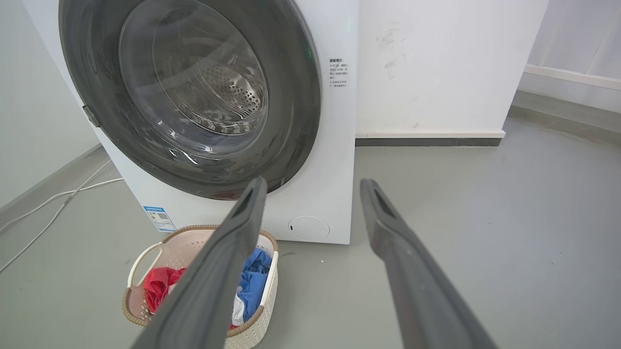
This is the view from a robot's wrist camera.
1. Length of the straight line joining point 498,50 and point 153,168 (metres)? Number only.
1.166
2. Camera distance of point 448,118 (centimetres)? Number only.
100.5
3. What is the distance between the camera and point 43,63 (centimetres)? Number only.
96.0
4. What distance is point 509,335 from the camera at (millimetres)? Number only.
489
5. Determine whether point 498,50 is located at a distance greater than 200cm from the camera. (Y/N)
N
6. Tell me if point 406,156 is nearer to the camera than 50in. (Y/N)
Y
